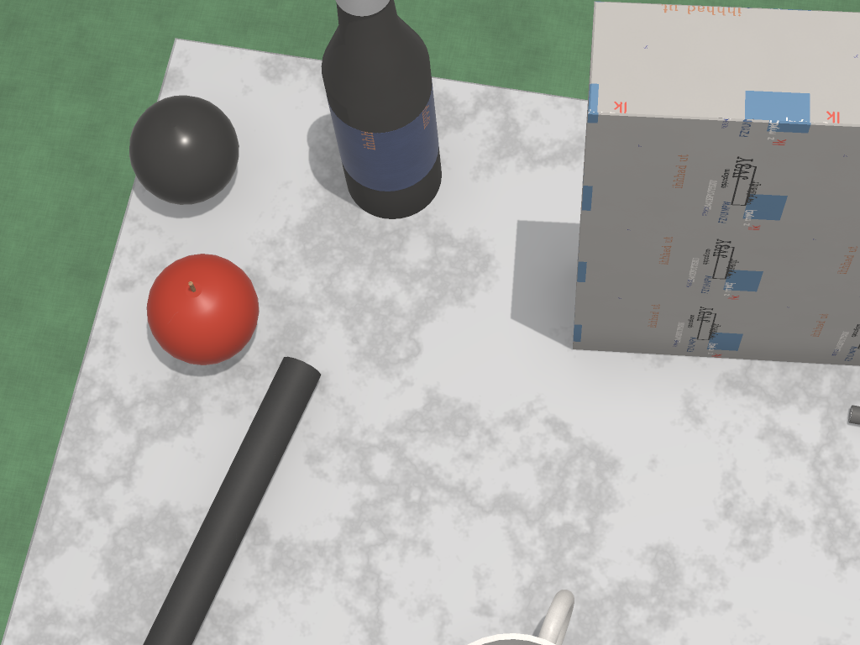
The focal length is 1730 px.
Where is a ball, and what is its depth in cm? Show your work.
Position in the image: (184, 149)
Edge pixels: (159, 100), (208, 198)
Size in the image = √((208 − 159)² + (198 − 100)²) = 110 px
Real size ≈ 6.5 cm
Depth = focal length × real size ÷ size in the image = 1730 × 6.5 ÷ 110 = 102.2 cm
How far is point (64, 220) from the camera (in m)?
2.00
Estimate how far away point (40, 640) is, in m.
0.99
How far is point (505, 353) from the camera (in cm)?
103.5
